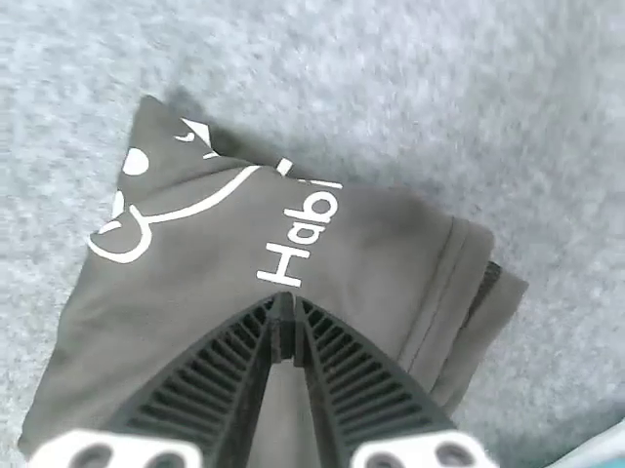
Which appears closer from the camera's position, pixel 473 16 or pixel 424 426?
pixel 424 426

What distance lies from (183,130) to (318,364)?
11.9 centimetres

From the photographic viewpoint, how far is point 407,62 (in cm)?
19.1

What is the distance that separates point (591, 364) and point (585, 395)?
1.7 cm

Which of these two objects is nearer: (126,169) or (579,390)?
(126,169)

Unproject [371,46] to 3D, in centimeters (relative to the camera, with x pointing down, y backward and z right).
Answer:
(-8.0, -18.8, 2.1)

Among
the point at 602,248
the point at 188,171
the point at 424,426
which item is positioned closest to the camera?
the point at 424,426

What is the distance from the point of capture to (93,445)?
0.237ft

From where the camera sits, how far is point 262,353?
112 millimetres

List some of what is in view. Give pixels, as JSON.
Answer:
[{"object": "dark olive shirt", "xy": [224, 292]}]

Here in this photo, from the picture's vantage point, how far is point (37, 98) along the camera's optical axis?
0.599 ft

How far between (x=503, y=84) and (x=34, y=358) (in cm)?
24.5

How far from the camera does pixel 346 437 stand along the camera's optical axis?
0.267 ft

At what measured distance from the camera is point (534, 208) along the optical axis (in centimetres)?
20.7

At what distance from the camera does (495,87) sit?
7.69 inches

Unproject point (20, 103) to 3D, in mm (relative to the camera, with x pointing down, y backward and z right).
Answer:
(-54, -182, -125)

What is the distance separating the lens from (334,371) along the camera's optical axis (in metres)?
0.099

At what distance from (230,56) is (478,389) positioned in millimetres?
196
